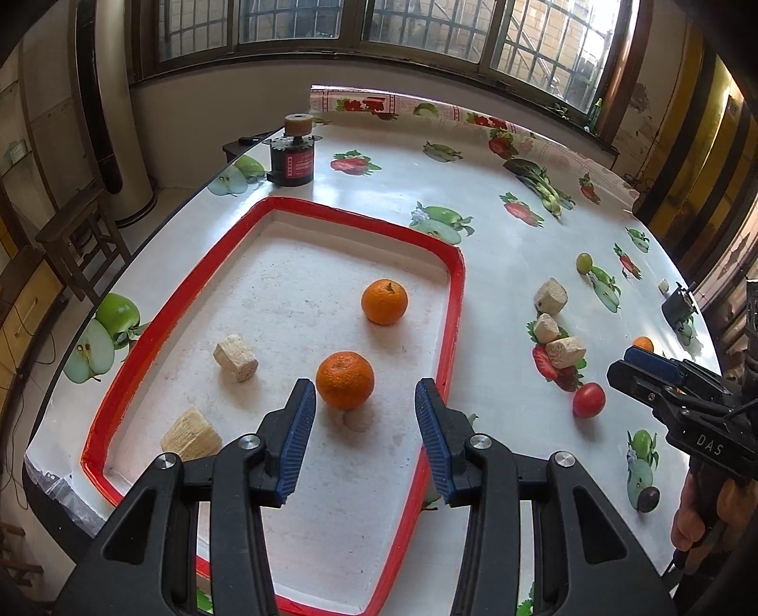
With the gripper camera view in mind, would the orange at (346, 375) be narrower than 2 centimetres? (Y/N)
N
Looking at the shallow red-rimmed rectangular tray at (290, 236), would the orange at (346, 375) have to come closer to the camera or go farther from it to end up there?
farther
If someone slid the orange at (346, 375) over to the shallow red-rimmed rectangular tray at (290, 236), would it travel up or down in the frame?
up
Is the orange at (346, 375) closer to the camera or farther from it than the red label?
closer
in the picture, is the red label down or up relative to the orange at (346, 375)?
up
